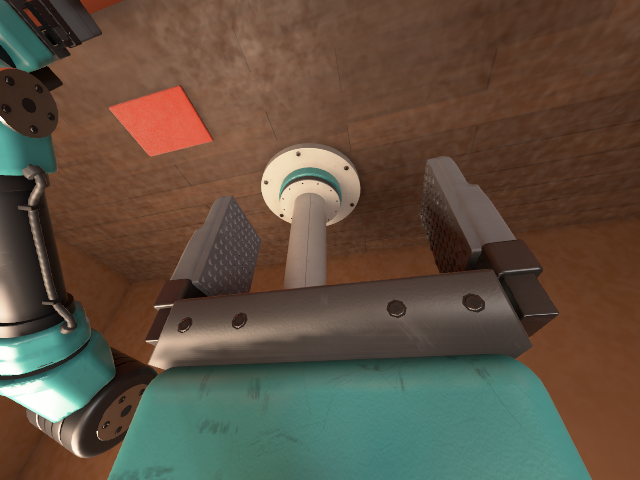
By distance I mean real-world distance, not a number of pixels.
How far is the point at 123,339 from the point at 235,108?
1886 mm

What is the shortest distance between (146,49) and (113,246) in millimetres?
1476

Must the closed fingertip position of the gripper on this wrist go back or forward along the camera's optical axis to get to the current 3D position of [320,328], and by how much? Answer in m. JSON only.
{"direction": "back", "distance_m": 0.068}

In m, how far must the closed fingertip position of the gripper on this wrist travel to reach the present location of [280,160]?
1.120

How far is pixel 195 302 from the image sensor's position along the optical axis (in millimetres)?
76

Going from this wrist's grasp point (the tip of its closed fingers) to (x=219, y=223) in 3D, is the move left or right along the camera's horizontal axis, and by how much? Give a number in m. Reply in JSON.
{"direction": "left", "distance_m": 0.052}

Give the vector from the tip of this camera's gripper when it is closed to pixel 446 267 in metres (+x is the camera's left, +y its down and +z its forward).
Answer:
(-0.047, 0.030, -0.030)

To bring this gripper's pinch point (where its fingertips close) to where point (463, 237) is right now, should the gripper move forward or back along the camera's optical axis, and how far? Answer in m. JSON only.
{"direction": "back", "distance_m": 0.051}

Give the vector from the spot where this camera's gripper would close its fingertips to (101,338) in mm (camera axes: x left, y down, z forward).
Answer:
(283, 143, 177)

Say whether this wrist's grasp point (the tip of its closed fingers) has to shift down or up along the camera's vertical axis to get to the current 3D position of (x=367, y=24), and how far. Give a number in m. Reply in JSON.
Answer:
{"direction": "up", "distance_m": 0.716}

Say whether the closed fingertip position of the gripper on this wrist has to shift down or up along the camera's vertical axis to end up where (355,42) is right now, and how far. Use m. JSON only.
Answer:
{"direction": "up", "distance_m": 0.685}

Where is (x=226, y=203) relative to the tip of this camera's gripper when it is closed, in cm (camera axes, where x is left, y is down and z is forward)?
(5.2, 0.0, -1.0)

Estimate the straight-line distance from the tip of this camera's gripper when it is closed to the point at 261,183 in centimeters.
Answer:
122.1

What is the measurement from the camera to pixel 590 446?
0.942 meters

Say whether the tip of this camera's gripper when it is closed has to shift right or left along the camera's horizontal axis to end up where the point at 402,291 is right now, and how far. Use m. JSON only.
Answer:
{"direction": "right", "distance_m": 0.016}

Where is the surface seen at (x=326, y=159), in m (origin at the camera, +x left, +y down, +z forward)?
(-0.031, -0.388, 1.161)

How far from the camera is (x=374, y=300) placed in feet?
0.208

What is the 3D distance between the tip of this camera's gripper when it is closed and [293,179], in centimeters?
109.4

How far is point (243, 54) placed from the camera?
88.9 centimetres

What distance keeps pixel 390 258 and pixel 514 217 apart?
78.7cm
